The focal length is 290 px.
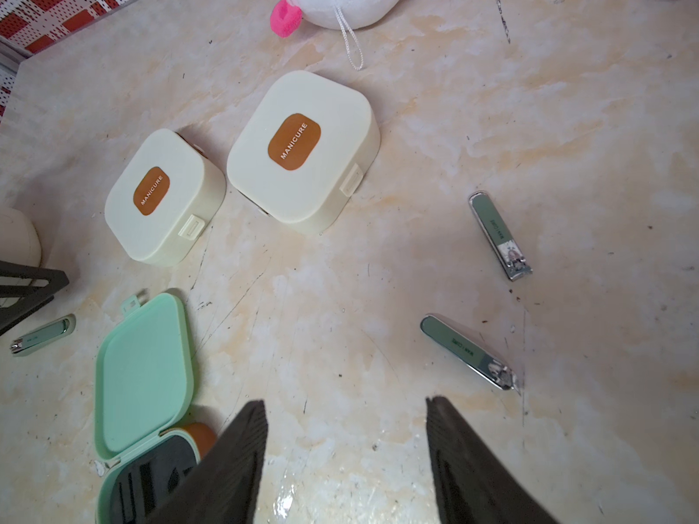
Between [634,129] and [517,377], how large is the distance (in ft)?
0.514

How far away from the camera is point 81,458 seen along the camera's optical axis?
0.873 ft

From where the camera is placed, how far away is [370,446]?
189mm

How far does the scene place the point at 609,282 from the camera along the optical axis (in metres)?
0.169

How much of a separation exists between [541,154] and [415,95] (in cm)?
10.3

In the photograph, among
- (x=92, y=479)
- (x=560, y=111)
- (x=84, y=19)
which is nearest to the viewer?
(x=560, y=111)

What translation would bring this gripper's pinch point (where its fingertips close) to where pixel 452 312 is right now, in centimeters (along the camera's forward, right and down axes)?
(9.6, 6.8, -1.9)

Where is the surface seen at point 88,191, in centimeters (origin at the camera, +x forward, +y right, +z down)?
(36.4, -33.5, -8.4)

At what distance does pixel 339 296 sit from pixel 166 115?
0.315m

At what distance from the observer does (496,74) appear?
0.722 feet

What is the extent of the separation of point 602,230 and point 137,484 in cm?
36.4

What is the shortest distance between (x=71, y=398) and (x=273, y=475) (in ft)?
0.797

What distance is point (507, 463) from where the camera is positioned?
16.5 centimetres

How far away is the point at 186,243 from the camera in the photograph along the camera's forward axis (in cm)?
27.1

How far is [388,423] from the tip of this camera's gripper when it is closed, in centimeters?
10.7

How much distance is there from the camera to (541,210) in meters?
0.189

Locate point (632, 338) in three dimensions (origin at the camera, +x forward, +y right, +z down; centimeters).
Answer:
(16.0, 14.9, 3.8)

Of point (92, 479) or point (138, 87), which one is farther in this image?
point (138, 87)

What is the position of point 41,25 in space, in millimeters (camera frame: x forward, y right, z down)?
(505, -556, -396)

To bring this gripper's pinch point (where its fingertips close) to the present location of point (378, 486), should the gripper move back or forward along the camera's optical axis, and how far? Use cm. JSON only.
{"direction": "forward", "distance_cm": 8.6}

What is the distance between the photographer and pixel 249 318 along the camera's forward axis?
241 millimetres

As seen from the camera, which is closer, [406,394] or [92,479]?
[406,394]

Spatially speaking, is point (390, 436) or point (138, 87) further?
point (138, 87)

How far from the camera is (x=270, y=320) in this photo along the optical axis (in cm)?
23.4

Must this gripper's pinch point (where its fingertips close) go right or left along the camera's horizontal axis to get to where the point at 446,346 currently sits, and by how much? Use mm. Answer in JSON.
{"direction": "right", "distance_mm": 62}

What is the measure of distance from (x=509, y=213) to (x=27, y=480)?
48.8cm

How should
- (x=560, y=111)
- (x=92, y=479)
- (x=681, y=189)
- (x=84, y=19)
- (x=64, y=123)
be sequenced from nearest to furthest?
1. (x=681, y=189)
2. (x=560, y=111)
3. (x=92, y=479)
4. (x=64, y=123)
5. (x=84, y=19)
